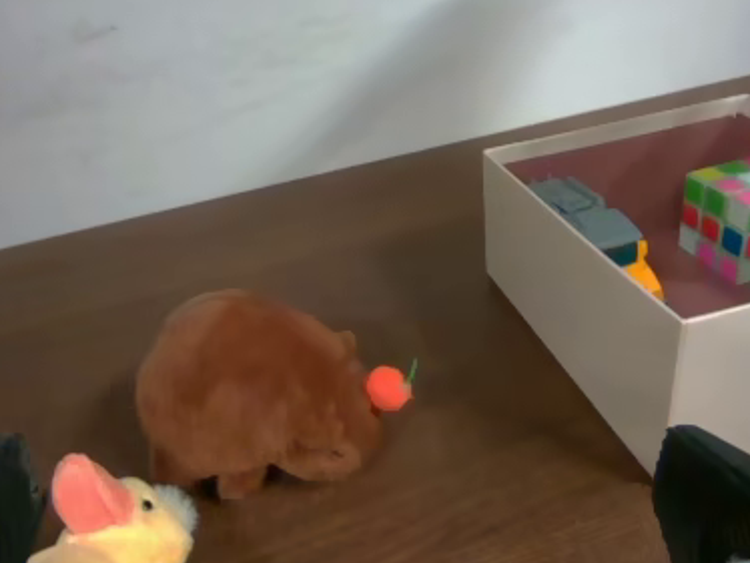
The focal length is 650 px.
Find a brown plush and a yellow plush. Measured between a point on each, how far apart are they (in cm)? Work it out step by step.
Brown plush: pixel (255, 387), depth ≈ 28.3 cm
Yellow plush: pixel (111, 523), depth ≈ 24.7 cm
Difference in the image plane ≈ 6.7 cm
Depth difference = 28.3 - 24.7 = 3.6 cm
Distance = √(difference in the image plane² + depth difference²) = √(6.7² + 3.6²) = 7.6 cm
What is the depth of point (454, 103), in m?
0.65
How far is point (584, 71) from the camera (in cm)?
67.3
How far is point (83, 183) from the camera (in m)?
0.58
